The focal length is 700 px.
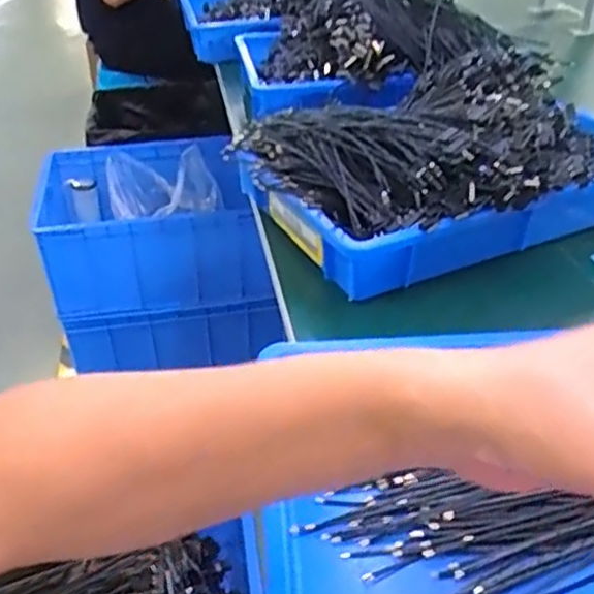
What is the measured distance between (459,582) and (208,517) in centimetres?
22.2

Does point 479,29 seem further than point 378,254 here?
Yes

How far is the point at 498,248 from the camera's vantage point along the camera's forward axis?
76.8cm

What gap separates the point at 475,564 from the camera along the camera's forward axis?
0.46 meters

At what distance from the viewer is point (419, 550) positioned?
47.1 cm

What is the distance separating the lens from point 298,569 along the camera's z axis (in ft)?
1.51

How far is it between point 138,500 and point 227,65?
1261 mm

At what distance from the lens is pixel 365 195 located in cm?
75.9

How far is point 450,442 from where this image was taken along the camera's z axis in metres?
0.28

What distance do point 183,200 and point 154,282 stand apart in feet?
0.90

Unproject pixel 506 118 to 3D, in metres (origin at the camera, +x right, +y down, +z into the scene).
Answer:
(0.211, -0.180, 0.719)

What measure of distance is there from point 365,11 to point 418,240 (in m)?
0.55

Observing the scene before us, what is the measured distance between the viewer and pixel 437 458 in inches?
11.16

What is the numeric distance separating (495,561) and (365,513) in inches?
3.55

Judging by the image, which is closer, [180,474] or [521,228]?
[180,474]

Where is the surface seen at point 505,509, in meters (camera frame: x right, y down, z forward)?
(0.146, 0.149, 0.495)

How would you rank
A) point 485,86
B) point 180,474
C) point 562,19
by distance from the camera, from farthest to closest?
point 562,19
point 485,86
point 180,474

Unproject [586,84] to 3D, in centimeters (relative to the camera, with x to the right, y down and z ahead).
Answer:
(56.3, -41.5, 139.7)

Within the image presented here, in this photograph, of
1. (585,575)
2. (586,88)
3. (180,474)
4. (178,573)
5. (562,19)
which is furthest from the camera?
(562,19)

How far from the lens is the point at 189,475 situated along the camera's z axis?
0.948 feet

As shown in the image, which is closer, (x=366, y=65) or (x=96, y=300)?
(x=366, y=65)

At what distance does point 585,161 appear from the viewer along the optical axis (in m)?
0.76

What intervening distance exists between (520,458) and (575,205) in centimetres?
57.5
